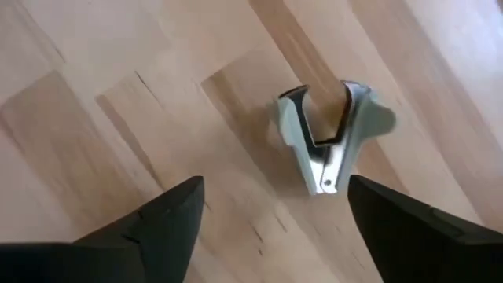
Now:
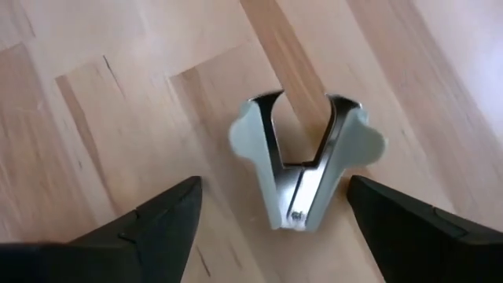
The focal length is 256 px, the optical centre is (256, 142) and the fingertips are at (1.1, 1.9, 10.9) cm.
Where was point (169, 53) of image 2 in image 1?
[195, 61]
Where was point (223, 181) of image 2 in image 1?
[261, 164]
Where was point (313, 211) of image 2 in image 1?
[341, 177]
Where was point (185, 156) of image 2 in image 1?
[225, 148]
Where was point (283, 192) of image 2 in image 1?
[315, 165]
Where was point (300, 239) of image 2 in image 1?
[332, 199]
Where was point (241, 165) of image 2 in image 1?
[274, 148]
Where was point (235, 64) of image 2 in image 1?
[256, 64]
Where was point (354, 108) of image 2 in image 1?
[367, 93]
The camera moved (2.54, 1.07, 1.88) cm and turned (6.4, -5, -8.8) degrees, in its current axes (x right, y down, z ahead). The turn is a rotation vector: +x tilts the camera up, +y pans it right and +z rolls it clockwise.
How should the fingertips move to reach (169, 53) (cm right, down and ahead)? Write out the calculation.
In image 1: (195, 61)
Lens distortion: small
Without the rotation = (195, 61) rotated by (-6.4, 5, 8.8) degrees = (230, 86)
Shift in x = 230 − 169 = 61 px
Pixels from centre = 230 − 256 = -26 px
Depth = (focal length × move right − pixels from centre × move ahead) / shift = (256 × 2.54 − (-26) × 1.88) / 61 = (650.24 − (-48.88)) / 61 = 699.12 / 61 = 11.5 cm
Right of the camera = (x − centre x) × depth / focal length = (169 − 256) × 11.5 / 256 = -3.9 cm
Down from the camera = (y − centre y) × depth / focal length = (53 − 142) × 11.5 / 256 = -4.0 cm
From the fingertips = (right, down, depth) − fingertips = (-3.9, -4.0, 11.5) − (1.1, 1.9, 10.9) = (-5.0, -5.9, 0.6) cm
Would the fingertips close on that exact spot? no
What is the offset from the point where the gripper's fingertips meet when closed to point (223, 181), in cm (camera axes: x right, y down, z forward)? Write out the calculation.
In image 1: (261, 164)
Lens distortion: small
Without the rotation = (261, 164) rotated by (-6.4, 5, 8.8) degrees = (278, 196)
Shift in x = 278 − 223 = 55 px
Pixels from centre = 278 − 256 = 22 px
Depth = (focal length × move right − pixels from centre × move ahead) / shift = (256 × 2.54 − 22 × 1.88) / 55 = (650.24 − 41.36) / 55 = 608.88 / 55 = 11.1 cm
Right of the camera = (x − centre x) × depth / focal length = (223 − 256) × 11.1 / 256 = -1.4 cm
Down from the camera = (y − centre y) × depth / focal length = (181 − 142) × 11.1 / 256 = 1.7 cm
From the fingertips = (right, down, depth) − fingertips = (-1.4, 1.7, 11.1) − (1.1, 1.9, 10.9) = (-2.5, -0.2, 0.2) cm
Would the fingertips close on that exact spot? maybe
